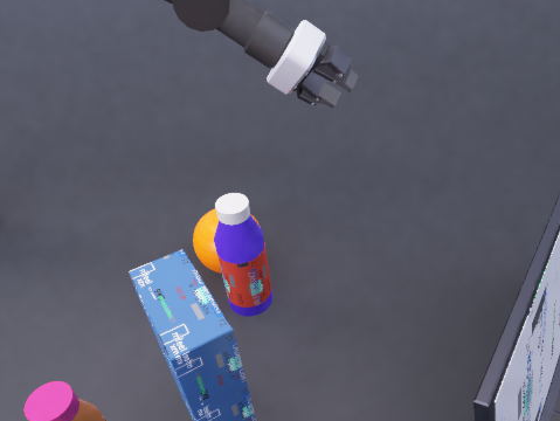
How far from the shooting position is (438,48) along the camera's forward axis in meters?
1.01

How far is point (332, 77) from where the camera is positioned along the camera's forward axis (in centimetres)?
62.0

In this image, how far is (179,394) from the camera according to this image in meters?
0.49

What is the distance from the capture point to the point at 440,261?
58.5 cm

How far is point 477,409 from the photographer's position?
25.5 centimetres

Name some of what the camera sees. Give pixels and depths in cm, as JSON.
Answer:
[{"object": "box", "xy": [200, 357], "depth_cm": 32.9}, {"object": "bottle", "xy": [242, 256], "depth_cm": 49.5}]

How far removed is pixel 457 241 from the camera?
0.61 metres

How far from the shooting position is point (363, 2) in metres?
1.22

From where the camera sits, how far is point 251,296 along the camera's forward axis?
1.748 ft
